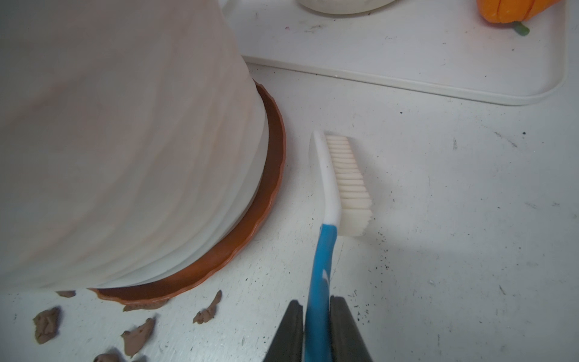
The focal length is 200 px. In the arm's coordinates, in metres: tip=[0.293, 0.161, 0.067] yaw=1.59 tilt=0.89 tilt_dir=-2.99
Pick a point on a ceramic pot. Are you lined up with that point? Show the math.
Ceramic pot: pixel (125, 141)
Going straight down, the gripper lands at: (309, 303)
Gap right in the picture ≈ -0.065 m
Gap up in the picture ≈ 0.054 m
Picture right, in the arm's axes = (cos(yaw), sin(yaw)) = (cos(1.59), sin(1.59)) = (-0.019, 1.000)
Picture up, in the arm's axes = (-sin(yaw), cos(yaw)) = (-1.000, -0.019)
Move = gap right × picture right + gap up × picture up = -0.065 × (-0.019, 1.000) + 0.054 × (-1.000, -0.019) = (-0.053, -0.066) m
New position = tip + move = (0.293, 0.161) + (-0.053, -0.066) = (0.240, 0.095) m
Length of the move = √((-0.053)² + (-0.066)²) = 0.085 m
Lined up (within 0.02 m)? 0.085 ≥ 0.02, so no
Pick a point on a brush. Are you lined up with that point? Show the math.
Brush: pixel (327, 176)
Going straight down, the gripper lands at: (309, 303)
Gap right in the picture ≈ 0.012 m
Gap up in the picture ≈ 0.071 m
Picture right, in the arm's axes = (cos(yaw), sin(yaw)) = (cos(1.59), sin(1.59)) = (-0.019, 1.000)
Picture up, in the arm's axes = (-sin(yaw), cos(yaw)) = (-1.000, -0.019)
Move = gap right × picture right + gap up × picture up = 0.012 × (-0.019, 1.000) + 0.071 × (-1.000, -0.019) = (-0.071, 0.011) m
New position = tip + move = (0.293, 0.161) + (-0.071, 0.011) = (0.222, 0.172) m
Length of the move = √((-0.071)² + 0.011²) = 0.072 m
Lined up (within 0.02 m)? 0.072 ≥ 0.02, so no
